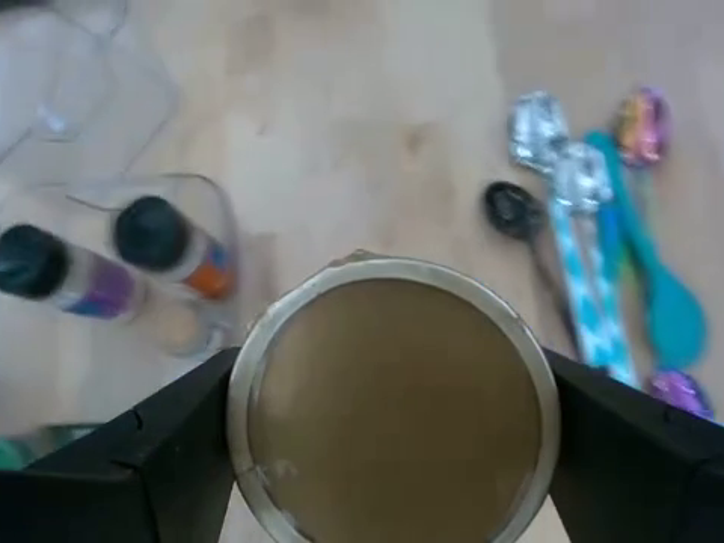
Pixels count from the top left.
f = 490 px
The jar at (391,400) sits 25 mm from the gripper's fingertips.
